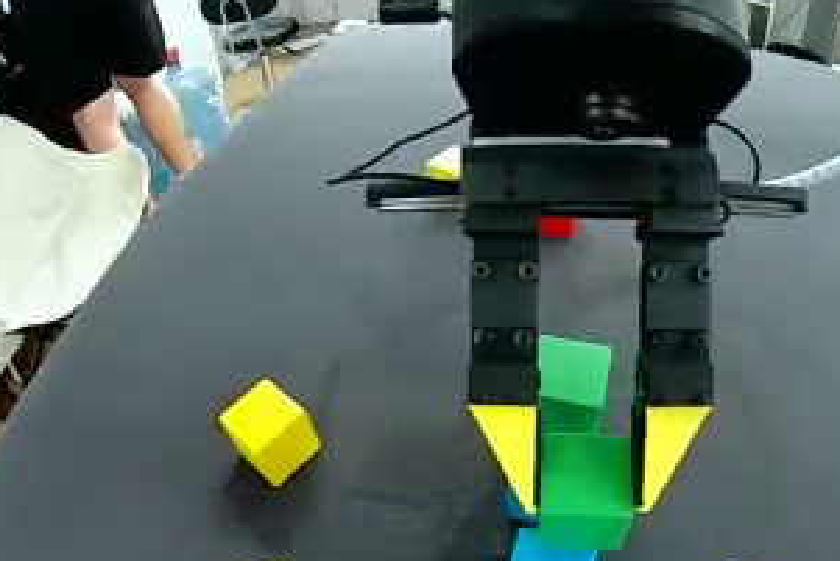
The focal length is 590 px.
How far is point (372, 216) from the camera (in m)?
0.388
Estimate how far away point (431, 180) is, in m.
0.178
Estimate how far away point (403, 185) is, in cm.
17.8
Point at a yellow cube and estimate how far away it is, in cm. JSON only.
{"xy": [266, 425], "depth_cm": 24.7}
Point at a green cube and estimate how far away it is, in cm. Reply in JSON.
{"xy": [590, 487], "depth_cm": 18.8}
